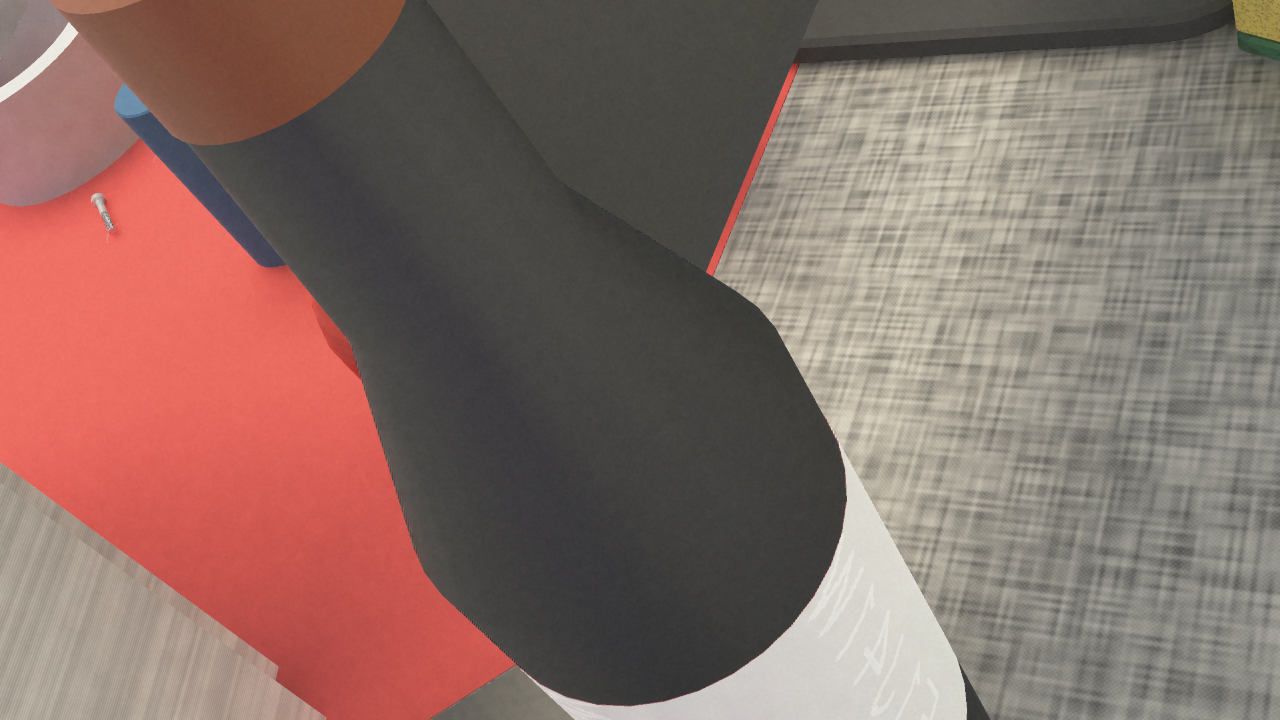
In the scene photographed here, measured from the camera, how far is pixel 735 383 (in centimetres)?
17.9

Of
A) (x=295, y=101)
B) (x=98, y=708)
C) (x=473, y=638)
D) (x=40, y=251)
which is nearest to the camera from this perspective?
(x=295, y=101)

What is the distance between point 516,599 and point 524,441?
0.026m

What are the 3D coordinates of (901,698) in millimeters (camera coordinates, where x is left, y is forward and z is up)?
(-42, 226, -54)

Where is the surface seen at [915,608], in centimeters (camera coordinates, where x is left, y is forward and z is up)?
(-4.5, 23.2, -4.1)

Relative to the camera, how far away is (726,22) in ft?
0.948

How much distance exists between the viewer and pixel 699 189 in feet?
0.930

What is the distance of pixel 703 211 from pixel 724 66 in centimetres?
3.1

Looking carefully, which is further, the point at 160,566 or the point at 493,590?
the point at 160,566

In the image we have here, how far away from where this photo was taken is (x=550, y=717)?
329 mm

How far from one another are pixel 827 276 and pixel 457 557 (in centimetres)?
22.5

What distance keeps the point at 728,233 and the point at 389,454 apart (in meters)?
0.245

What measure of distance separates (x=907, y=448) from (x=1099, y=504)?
0.049 m

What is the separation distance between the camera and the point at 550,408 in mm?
164

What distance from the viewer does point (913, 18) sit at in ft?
1.380

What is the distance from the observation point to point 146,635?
312mm

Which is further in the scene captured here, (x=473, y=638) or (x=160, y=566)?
(x=160, y=566)

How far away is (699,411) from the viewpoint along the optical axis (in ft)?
0.569

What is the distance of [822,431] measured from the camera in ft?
0.650

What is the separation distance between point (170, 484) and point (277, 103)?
1.123 ft

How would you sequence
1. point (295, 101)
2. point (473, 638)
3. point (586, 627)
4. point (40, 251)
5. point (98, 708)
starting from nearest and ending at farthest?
point (295, 101), point (586, 627), point (98, 708), point (473, 638), point (40, 251)

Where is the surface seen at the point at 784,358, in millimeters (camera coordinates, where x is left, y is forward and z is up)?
(-20, 191, 0)
